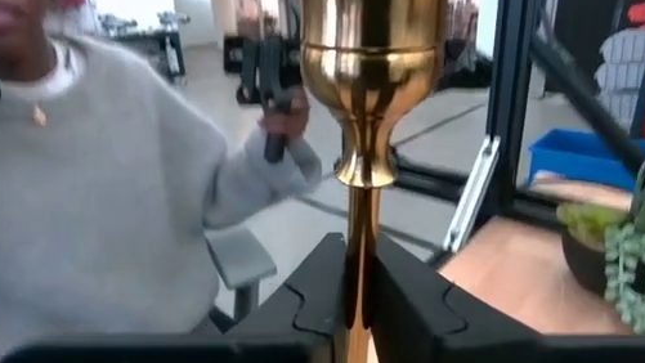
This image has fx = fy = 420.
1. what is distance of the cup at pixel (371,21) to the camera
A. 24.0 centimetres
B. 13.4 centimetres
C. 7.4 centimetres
C
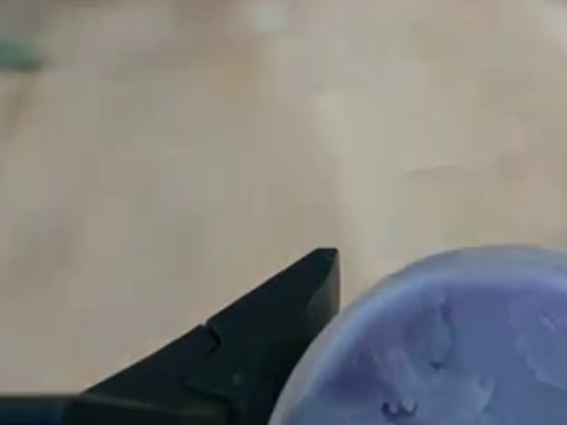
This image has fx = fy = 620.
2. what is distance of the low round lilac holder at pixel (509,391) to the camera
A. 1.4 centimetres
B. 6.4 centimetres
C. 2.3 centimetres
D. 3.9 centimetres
B
